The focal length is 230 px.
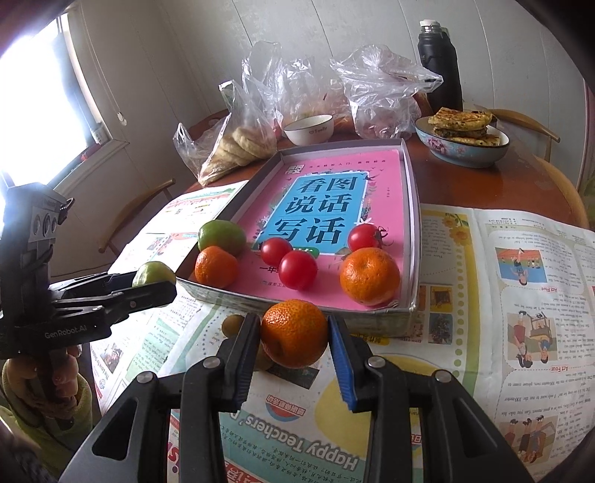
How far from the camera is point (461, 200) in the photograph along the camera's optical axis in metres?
0.223

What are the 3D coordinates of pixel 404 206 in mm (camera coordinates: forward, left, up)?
(228, -121, 59)

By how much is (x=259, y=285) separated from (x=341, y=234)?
0.315 feet

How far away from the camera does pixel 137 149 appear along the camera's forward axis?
2.815ft

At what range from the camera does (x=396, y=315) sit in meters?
0.122

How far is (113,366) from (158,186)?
0.969m

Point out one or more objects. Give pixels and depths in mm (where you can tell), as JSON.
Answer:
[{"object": "white bowl", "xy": [308, 130], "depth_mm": 411}, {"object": "orange mandarin", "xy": [293, 334], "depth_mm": 106}, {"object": "black flask", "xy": [441, 67]}, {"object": "small yellow-green fruit", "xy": [232, 325], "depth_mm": 177}]

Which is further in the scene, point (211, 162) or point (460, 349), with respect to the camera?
point (211, 162)

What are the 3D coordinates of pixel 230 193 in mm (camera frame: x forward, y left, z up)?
(420, 125, 130)

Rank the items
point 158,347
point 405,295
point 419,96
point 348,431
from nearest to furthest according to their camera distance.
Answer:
point 348,431
point 405,295
point 158,347
point 419,96

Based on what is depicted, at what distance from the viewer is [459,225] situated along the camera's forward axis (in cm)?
19.9

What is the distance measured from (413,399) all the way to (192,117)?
5.076 ft

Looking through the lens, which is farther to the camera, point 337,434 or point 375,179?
point 375,179

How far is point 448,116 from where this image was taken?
26.0 cm

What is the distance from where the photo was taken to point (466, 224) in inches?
7.69

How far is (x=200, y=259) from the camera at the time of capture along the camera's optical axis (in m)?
0.203

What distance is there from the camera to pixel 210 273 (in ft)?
0.654

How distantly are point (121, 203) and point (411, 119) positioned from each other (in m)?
1.180
